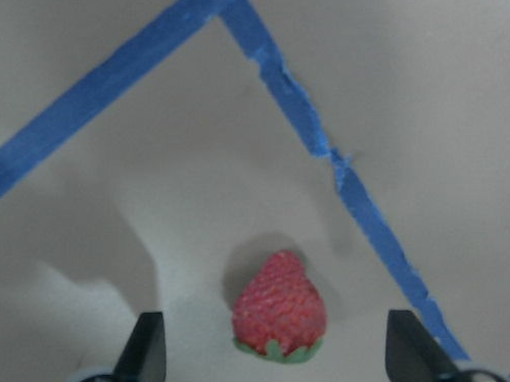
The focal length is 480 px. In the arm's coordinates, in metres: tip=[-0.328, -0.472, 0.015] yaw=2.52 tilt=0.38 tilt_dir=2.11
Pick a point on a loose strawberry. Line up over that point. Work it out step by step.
Loose strawberry: pixel (279, 304)
Going straight down, the gripper lands at: (276, 330)
Offset right in the image: about -0.001 m
Offset up in the image: about 0.014 m
Image right, in the arm's axes = (cos(yaw), sin(yaw)) = (cos(2.52), sin(2.52)) = (-0.813, 0.582)
Image up, in the arm's axes = (-sin(yaw), cos(yaw)) = (-0.582, -0.813)
Move = offset right * image right + offset up * image up = -0.001 * (-0.813, 0.582) + 0.014 * (-0.582, -0.813) = (-0.007, -0.012) m
Goal = tip + move = (-0.328, -0.472) + (-0.007, -0.012) = (-0.335, -0.484) m
Length of the move = sqrt((-0.007)^2 + (-0.012)^2) = 0.014 m
Lined up already (within 0.02 m)? 0.014 < 0.02, so yes
